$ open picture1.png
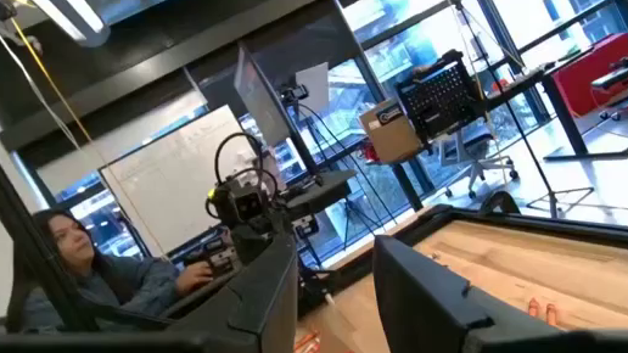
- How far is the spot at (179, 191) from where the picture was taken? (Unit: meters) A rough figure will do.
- Roughly 3.2 m from the viewpoint.
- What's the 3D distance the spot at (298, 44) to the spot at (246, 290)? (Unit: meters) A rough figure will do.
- About 4.0 m.
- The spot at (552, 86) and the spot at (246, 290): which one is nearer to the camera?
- Closer: the spot at (246, 290)
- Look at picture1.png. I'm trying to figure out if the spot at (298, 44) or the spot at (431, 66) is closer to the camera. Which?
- Pretty sure it's the spot at (431, 66).
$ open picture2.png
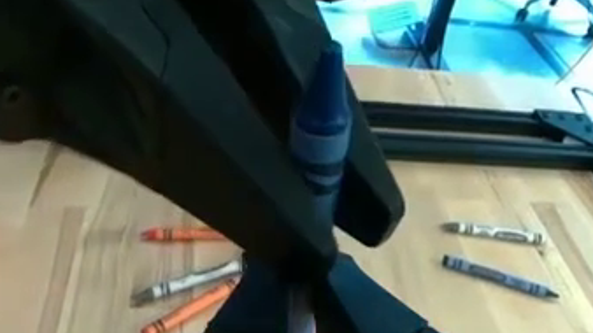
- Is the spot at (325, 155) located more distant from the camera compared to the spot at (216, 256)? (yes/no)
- No
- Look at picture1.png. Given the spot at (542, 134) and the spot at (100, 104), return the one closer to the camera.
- Going with the spot at (100, 104).
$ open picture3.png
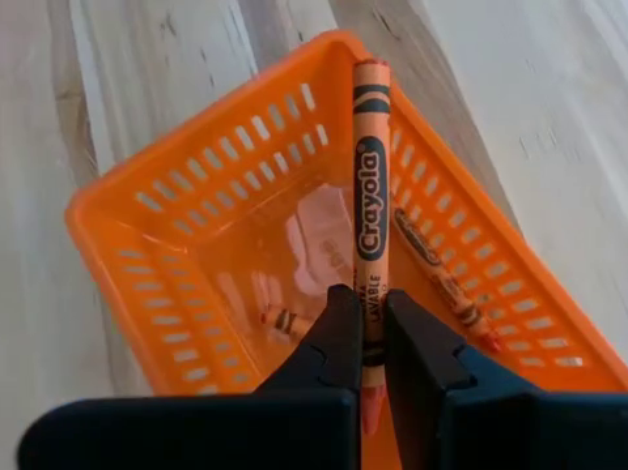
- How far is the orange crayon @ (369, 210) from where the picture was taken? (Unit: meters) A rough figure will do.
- Its depth is about 0.1 m.
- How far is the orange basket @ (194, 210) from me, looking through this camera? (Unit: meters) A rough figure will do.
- Roughly 0.2 m.
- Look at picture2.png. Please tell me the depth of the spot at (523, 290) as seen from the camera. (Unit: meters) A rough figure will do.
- I'd say 0.5 m.
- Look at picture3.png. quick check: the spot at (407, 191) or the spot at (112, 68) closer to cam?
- I'd say the spot at (407, 191).
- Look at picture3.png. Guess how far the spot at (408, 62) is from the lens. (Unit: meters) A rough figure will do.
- Roughly 0.2 m.
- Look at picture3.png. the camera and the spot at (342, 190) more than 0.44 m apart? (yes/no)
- No
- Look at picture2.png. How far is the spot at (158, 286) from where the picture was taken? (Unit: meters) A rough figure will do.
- Its depth is about 0.4 m.
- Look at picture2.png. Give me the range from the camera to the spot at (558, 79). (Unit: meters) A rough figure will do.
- Roughly 2.7 m from the viewpoint.
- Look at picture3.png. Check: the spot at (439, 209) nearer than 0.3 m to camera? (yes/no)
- Yes
